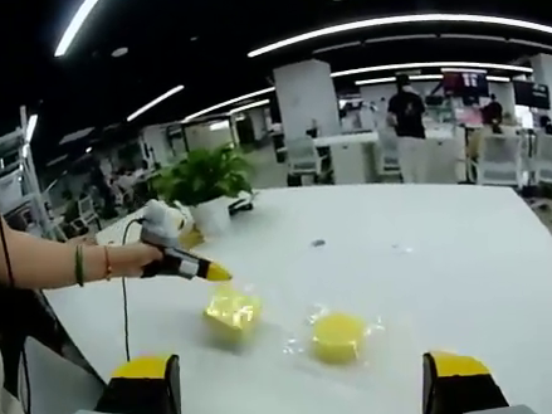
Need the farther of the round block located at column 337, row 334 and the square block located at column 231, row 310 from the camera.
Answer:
square block
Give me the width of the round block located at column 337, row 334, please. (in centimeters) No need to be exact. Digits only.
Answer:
7
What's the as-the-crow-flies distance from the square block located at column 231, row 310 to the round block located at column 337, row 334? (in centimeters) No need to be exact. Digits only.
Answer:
20
